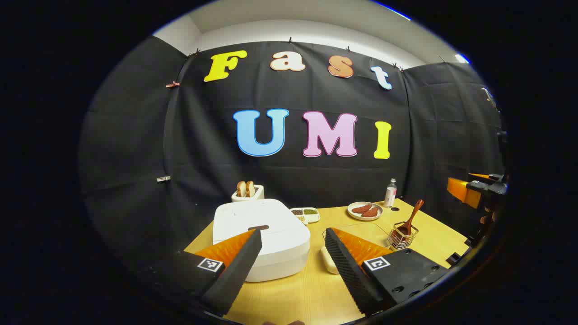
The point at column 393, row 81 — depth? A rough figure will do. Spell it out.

seven hundred thirty-seven millimetres

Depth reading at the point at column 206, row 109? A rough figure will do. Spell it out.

seven hundred forty-five millimetres

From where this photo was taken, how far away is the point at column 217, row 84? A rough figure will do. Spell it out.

seven hundred nineteen millimetres

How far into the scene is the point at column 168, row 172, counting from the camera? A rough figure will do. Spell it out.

six hundred sixty-three millimetres

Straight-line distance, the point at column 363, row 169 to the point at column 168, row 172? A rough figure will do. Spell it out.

one thousand two hundred forty-three millimetres

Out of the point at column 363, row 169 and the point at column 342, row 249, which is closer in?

the point at column 342, row 249

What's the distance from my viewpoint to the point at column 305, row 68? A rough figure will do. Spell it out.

seven hundred thirty millimetres

